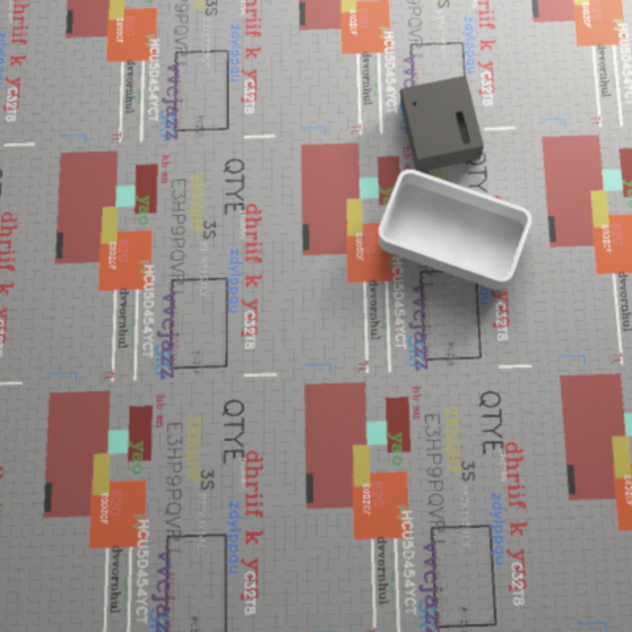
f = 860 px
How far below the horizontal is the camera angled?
77 deg
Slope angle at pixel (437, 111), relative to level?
0 deg
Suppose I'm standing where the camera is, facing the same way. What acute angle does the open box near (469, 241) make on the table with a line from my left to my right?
21 deg
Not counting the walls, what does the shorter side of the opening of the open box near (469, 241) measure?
0.073 m
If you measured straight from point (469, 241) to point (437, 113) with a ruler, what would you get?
0.135 m
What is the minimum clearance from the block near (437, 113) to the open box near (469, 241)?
0.012 m
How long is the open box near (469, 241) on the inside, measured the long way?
0.133 m
